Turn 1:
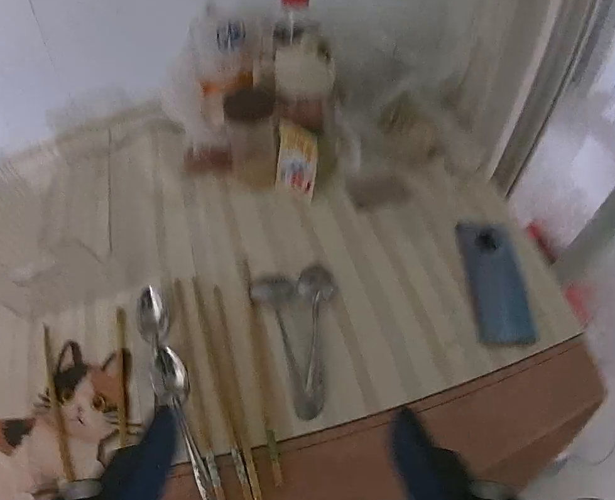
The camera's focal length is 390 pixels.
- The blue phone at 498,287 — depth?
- 405 millimetres.
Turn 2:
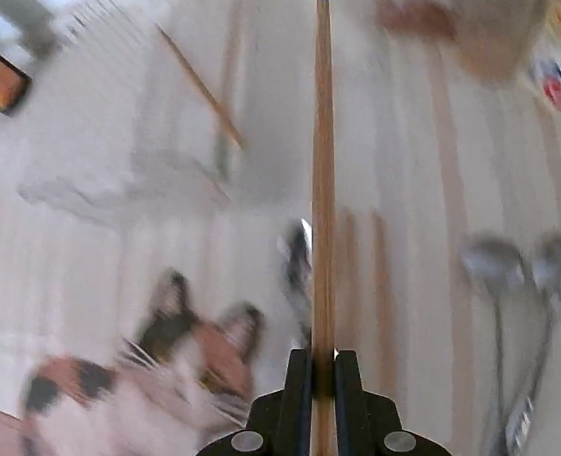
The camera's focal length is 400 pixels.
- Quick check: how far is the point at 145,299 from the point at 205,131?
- 151 millimetres.
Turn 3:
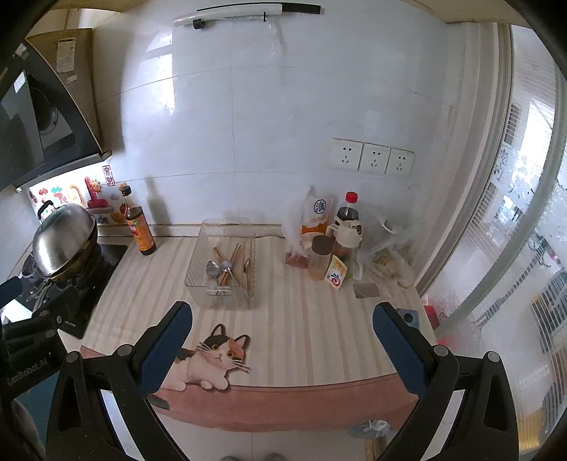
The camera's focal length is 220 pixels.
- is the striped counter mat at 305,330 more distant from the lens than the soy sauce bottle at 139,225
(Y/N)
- N.
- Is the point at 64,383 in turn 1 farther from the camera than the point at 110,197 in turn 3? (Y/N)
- N.
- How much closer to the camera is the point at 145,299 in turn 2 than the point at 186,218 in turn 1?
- 145 millimetres.
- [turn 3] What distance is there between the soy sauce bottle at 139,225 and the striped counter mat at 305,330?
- 569 millimetres.
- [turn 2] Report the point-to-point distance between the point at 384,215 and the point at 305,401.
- 201 millimetres.
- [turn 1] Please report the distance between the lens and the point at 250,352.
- 361 millimetres.
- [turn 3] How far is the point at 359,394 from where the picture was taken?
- 364 millimetres.
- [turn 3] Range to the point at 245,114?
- 485 millimetres.
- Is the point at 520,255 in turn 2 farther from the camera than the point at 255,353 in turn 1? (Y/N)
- N.
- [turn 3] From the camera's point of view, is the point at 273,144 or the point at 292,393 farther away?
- The point at 273,144.
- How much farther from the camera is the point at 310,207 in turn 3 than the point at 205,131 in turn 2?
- 260 millimetres.
